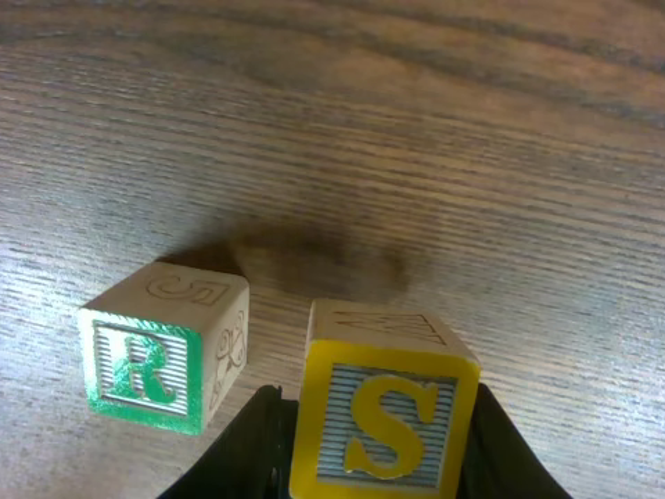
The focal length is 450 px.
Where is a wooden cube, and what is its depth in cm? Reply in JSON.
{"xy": [164, 326], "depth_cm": 9.9}
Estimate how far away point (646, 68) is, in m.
0.096
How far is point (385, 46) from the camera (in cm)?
10.2
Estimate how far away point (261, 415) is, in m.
0.075
